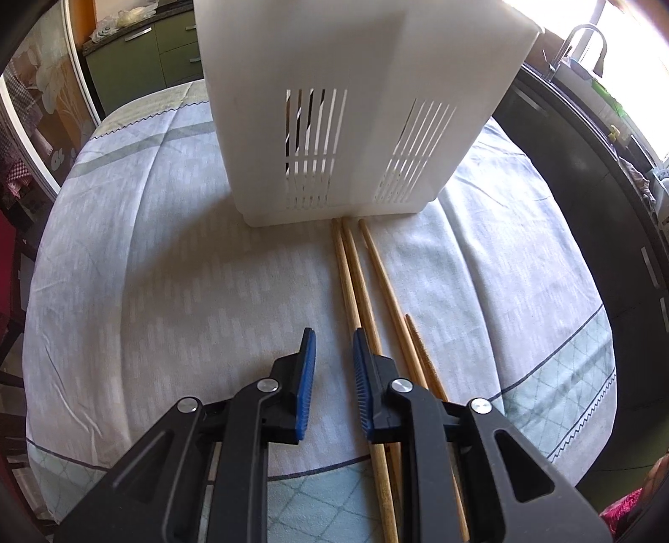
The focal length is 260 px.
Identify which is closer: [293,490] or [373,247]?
[293,490]

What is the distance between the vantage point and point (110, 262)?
5.25 inches

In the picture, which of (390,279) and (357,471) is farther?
(390,279)

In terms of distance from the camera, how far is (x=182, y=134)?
19.4cm

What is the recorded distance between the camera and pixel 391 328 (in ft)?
0.471

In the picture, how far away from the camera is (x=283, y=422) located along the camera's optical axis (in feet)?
0.225

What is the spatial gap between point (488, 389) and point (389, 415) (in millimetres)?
111

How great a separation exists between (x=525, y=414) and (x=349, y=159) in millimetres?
203

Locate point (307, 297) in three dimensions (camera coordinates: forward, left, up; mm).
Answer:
(145, 15, -15)

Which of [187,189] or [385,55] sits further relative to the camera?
[187,189]

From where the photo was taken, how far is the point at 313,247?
0.159 m

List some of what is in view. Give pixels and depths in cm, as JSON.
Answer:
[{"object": "white holder", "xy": [360, 102], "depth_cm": 8.7}, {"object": "chopsticks", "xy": [356, 275], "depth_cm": 15.2}]

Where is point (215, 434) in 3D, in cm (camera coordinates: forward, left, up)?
(6.3, 3.7, -5.1)

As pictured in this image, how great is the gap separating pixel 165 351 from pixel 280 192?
0.110m

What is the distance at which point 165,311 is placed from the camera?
0.421ft

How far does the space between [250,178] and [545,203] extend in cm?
31.9

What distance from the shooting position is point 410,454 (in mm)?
51

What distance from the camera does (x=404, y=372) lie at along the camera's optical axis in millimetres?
134
